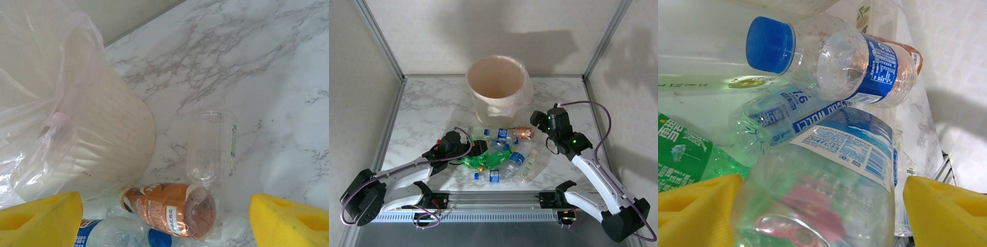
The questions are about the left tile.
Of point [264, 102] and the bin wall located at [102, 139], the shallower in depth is the bin wall located at [102, 139].
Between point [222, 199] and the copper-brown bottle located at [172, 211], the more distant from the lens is point [222, 199].
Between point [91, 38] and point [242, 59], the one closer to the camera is point [91, 38].
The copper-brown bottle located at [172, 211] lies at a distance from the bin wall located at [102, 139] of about 115 mm.
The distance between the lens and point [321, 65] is 291 mm.
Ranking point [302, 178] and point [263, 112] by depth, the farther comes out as point [263, 112].
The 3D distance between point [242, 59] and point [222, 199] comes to 236 mm.
